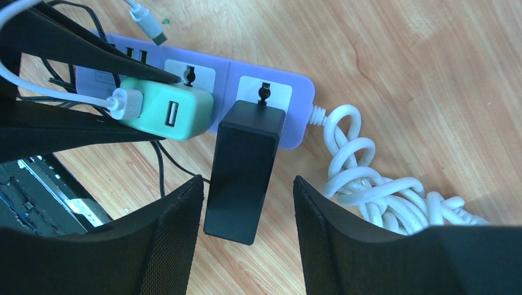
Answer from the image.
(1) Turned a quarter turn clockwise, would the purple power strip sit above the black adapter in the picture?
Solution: yes
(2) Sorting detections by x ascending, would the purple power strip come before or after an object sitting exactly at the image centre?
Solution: before
